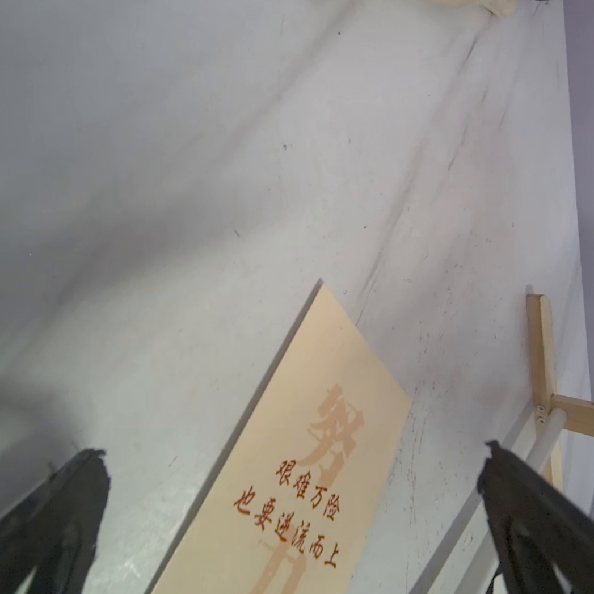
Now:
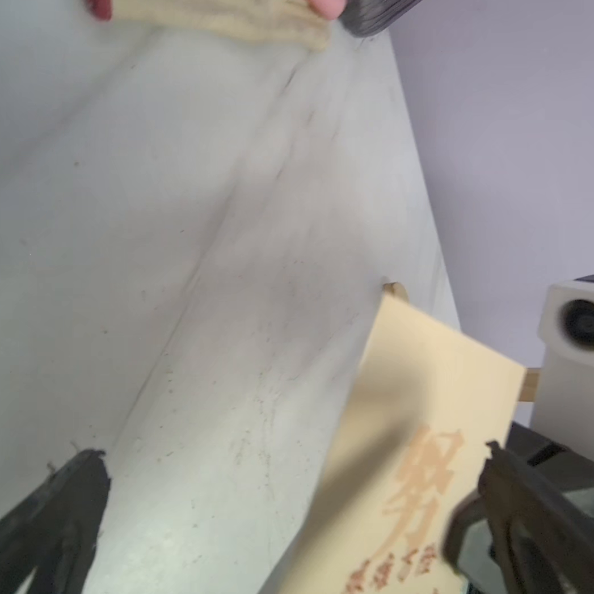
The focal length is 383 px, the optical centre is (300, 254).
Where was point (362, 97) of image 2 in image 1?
[531, 74]
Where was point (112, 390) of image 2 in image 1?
[297, 396]
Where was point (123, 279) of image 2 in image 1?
[314, 276]
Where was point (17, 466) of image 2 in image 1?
[219, 470]
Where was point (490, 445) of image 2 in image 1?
on the gripper
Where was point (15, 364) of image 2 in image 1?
[223, 363]
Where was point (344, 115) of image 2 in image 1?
[513, 96]
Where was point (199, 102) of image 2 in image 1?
[391, 77]
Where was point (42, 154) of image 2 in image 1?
[259, 132]
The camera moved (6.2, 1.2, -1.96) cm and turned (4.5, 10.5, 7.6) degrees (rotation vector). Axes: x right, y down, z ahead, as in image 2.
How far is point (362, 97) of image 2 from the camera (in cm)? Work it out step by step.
Same point in image 1: (531, 74)
Lens distortion: small, but non-square pixels can throw off triangulation
Depth by eye: about 45.3 cm
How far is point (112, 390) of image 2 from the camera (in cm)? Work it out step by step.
Same point in image 1: (297, 396)
Lens distortion: small, but non-square pixels can throw off triangulation
Depth by eye: about 17.1 cm
